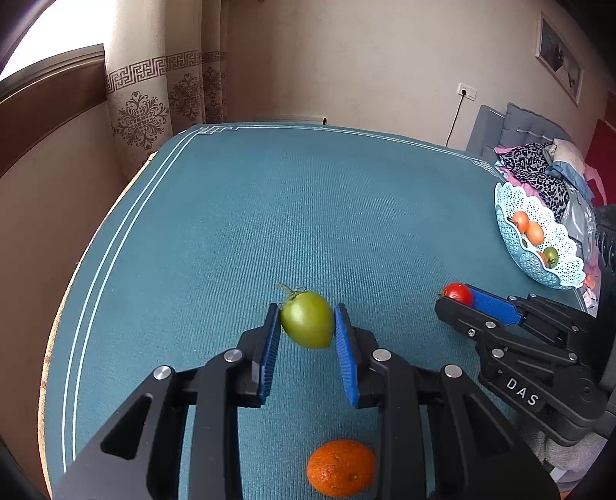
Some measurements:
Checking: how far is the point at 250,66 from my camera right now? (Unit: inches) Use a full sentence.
The camera is separated from the point at 250,66 by 39.0 inches.
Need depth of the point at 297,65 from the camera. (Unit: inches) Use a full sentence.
The depth of the point at 297,65 is 39.9 inches.
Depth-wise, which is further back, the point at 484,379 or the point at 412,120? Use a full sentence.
Looking at the point at 484,379 and the point at 412,120, the one further back is the point at 412,120.
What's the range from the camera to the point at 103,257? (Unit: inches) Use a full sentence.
Looking through the camera, the point at 103,257 is about 7.0 inches away.
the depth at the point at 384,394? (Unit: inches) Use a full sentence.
Relative to the camera, the point at 384,394 sits at a depth of 2.4 inches.
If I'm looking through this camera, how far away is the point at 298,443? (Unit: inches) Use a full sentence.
Looking through the camera, the point at 298,443 is about 4.5 inches away.
